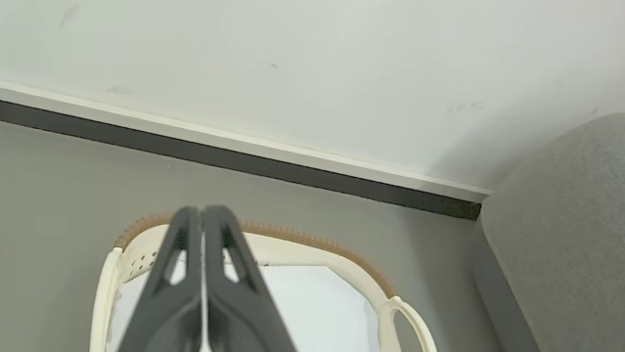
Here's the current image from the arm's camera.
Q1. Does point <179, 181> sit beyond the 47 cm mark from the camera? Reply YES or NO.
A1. YES

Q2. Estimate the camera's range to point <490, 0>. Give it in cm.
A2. 66.2

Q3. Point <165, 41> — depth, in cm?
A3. 61.4

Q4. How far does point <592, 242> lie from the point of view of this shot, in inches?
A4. 23.7

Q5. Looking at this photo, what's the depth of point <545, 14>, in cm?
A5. 68.8

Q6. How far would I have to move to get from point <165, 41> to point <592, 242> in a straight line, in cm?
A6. 55.3

